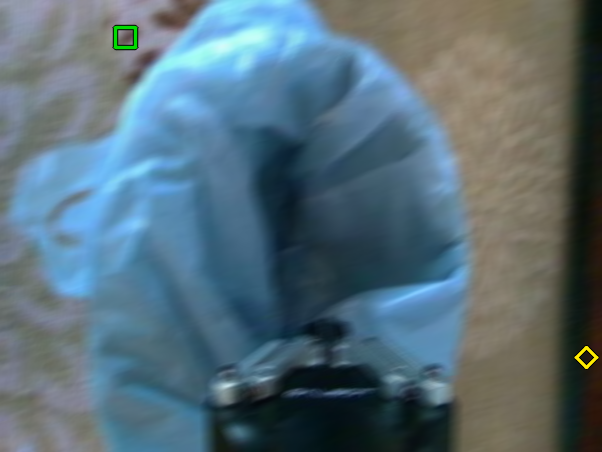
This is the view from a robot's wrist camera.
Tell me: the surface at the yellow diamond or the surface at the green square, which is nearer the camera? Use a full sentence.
Comparing the surface at the yellow diamond and the surface at the green square, the smaller distance from the camera belongs to the surface at the green square.
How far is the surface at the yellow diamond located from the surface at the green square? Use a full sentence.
The surface at the yellow diamond and the surface at the green square are 81.7 cm apart.
